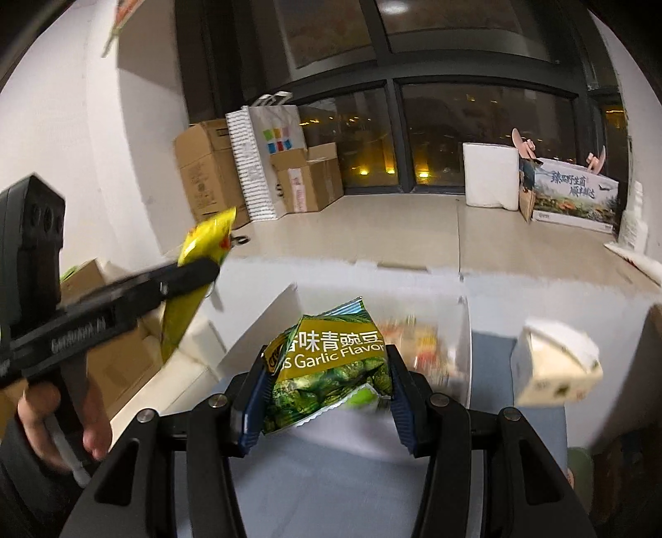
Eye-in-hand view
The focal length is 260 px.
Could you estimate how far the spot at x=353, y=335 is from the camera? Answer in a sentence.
The z-distance from the camera to the spot at x=353, y=335 is 0.117 metres.

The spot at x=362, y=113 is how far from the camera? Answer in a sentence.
The spot at x=362, y=113 is at a depth of 0.753 metres.

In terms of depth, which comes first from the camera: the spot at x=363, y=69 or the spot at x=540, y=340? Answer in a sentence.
Comparing the spot at x=363, y=69 with the spot at x=540, y=340, the nearer to the camera is the spot at x=540, y=340.

